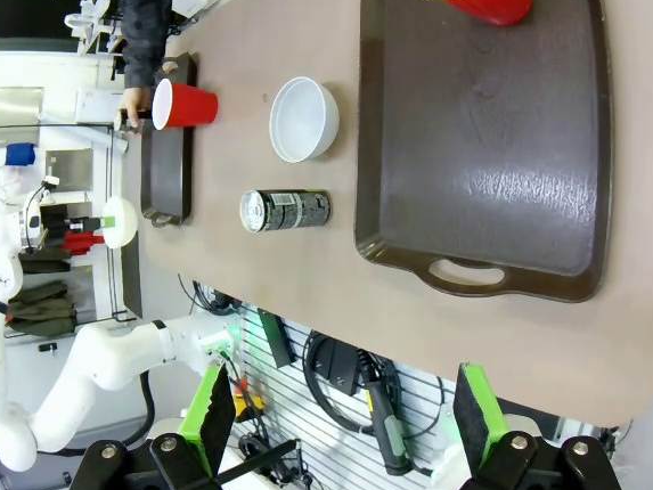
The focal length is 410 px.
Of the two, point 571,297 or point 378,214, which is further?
point 378,214

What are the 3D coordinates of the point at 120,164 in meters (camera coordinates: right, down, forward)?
(-2.226, -0.878, 4.045)

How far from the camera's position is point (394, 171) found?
0.475 metres

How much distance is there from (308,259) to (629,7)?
520 millimetres

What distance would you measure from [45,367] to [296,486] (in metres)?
4.208

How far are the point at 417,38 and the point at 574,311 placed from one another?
13.38 inches

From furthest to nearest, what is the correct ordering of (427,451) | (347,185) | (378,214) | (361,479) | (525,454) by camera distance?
(361,479), (427,451), (347,185), (378,214), (525,454)

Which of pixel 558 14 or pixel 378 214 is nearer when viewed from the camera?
pixel 558 14

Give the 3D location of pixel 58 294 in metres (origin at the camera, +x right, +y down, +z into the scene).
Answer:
(-2.826, 0.501, 3.713)

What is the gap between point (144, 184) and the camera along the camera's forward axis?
40.87 inches

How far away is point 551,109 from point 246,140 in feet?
1.665

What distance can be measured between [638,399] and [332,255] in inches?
16.47

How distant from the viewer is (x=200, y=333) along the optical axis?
101.4cm

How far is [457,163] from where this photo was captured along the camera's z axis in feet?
1.360

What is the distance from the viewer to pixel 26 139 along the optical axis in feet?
10.921

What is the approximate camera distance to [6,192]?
3253 millimetres

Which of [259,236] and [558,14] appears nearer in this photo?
[558,14]

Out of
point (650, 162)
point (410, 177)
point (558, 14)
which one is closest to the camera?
point (650, 162)

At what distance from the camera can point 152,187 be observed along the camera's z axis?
1.040 metres

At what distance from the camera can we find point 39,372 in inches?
144.47

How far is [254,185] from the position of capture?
68.9cm

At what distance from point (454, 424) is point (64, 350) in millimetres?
4604

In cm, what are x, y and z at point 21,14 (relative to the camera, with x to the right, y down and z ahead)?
(-323.8, -247.0, 301.0)
